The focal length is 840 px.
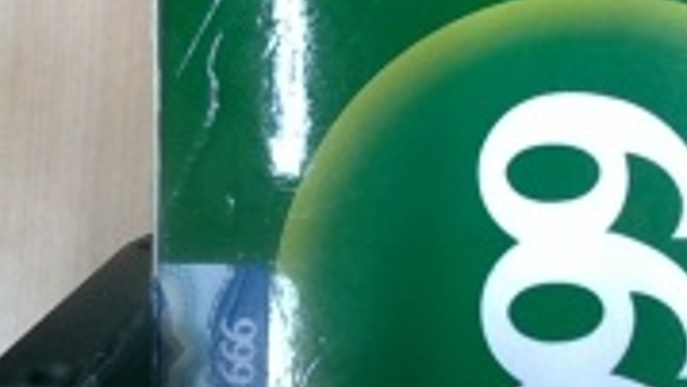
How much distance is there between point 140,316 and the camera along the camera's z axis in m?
0.078

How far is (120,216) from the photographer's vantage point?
0.298m

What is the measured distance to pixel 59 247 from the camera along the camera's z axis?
0.298 m

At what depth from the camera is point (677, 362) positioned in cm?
7.2

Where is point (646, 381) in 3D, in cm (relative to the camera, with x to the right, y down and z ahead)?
(2.7, 1.7, 7.2)

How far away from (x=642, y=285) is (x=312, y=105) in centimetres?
3.5

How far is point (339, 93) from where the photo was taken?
80mm

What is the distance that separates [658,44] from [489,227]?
23 mm

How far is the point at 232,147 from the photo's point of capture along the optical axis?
0.081 meters

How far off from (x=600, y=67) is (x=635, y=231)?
0.62 inches

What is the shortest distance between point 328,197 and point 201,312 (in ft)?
0.052

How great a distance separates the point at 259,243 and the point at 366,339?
0.013 meters

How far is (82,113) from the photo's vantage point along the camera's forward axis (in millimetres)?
301

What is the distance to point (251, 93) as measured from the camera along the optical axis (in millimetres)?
81

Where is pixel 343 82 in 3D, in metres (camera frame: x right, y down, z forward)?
(0.000, -0.010, 0.080)

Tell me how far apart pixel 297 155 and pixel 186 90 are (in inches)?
0.48

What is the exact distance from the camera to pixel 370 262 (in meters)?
0.078

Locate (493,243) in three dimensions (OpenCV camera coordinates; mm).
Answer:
(14, 5, 76)
